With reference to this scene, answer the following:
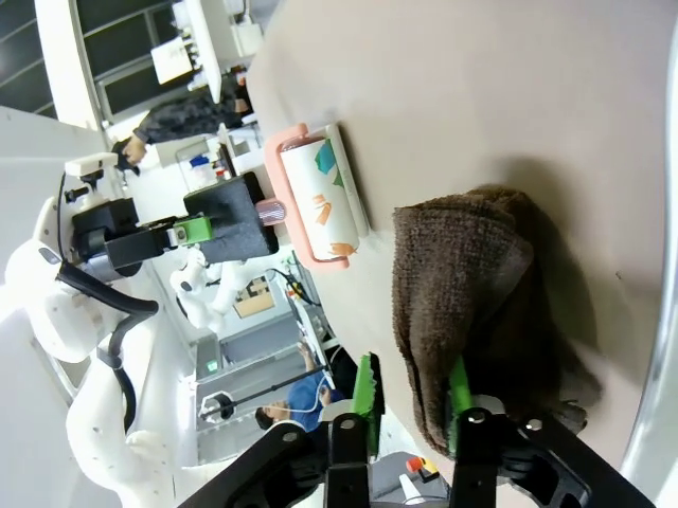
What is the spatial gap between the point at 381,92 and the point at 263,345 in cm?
576.1

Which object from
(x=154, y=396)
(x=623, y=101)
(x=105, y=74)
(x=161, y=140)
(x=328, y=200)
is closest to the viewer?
(x=623, y=101)

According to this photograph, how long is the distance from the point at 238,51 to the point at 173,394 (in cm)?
410.9

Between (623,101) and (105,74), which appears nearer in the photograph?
(623,101)

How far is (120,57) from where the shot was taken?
4.53m

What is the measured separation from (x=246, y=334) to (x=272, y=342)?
1.713 feet

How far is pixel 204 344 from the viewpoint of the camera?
5.88 meters

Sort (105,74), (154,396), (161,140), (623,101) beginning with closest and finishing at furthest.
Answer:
(623,101) < (161,140) < (154,396) < (105,74)

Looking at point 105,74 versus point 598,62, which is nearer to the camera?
point 598,62

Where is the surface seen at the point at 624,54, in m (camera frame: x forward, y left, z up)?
(0.076, -0.084, 0.061)

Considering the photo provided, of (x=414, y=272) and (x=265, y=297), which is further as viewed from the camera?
(x=265, y=297)

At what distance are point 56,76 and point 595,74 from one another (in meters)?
6.38

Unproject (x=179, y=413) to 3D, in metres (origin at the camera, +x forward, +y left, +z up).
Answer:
(4.163, 1.847, -1.769)

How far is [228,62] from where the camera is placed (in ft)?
4.25

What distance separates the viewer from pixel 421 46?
17.0 cm

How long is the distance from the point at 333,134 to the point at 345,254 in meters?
0.10

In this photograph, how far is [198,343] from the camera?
587.1cm

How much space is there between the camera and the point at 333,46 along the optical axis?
0.874 ft

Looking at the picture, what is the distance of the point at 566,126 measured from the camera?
11.2cm

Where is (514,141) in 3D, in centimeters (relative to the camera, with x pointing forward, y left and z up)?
(14.1, -7.4, 5.1)

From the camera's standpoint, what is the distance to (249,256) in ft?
1.22

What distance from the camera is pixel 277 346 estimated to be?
564.1cm

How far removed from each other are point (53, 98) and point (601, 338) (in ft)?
20.96
